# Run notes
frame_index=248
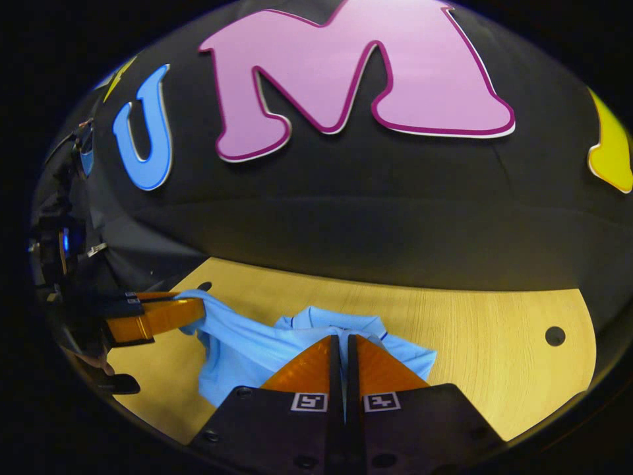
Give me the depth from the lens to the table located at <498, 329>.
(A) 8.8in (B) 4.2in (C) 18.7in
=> (A) 8.8in
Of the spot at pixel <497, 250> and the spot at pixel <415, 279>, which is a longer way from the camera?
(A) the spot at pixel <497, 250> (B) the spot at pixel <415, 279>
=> (B) the spot at pixel <415, 279>
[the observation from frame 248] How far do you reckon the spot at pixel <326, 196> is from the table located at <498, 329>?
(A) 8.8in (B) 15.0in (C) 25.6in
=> (B) 15.0in
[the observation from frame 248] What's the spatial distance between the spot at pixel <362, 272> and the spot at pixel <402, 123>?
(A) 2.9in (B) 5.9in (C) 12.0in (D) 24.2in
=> (C) 12.0in
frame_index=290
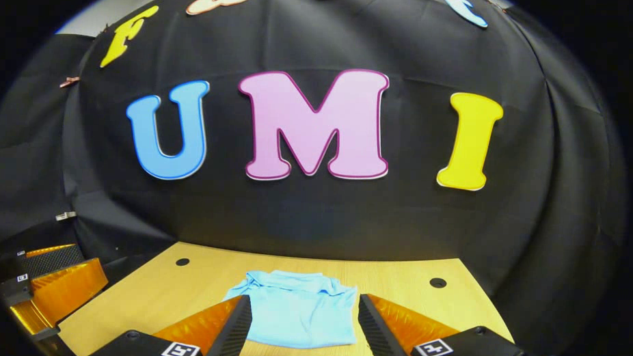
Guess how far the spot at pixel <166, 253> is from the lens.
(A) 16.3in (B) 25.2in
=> (B) 25.2in
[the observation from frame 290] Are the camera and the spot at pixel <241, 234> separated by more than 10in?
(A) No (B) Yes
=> (B) Yes
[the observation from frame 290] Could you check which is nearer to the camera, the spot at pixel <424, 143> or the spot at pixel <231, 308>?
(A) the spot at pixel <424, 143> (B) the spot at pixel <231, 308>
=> (B) the spot at pixel <231, 308>
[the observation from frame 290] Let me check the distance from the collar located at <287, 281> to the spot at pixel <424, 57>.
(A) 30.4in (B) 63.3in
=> (A) 30.4in
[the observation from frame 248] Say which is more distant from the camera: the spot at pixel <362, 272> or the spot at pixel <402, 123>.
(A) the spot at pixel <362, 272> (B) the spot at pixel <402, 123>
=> (A) the spot at pixel <362, 272>
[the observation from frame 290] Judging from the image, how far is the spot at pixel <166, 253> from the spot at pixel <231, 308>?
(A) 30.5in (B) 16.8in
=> (A) 30.5in
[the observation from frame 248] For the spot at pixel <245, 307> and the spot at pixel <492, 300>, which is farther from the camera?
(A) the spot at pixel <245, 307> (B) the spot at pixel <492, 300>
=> (A) the spot at pixel <245, 307>
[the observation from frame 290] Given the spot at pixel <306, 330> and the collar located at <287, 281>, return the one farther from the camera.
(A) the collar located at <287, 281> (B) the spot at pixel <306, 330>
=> (A) the collar located at <287, 281>
